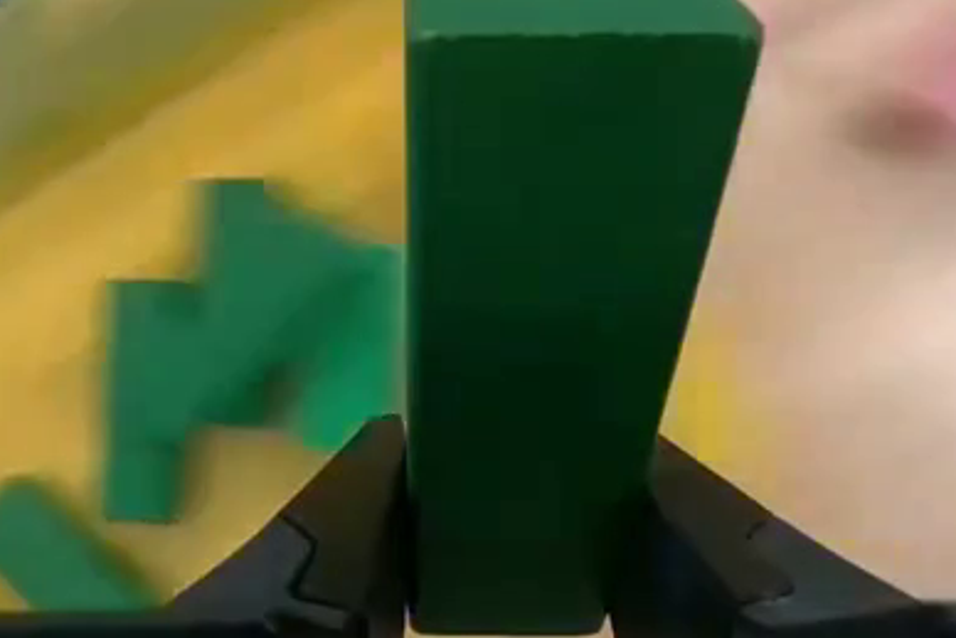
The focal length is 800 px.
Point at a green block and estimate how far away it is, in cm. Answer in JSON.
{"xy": [570, 274], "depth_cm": 6.6}
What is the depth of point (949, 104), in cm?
20.7
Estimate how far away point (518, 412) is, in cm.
7.5
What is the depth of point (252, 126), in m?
0.254
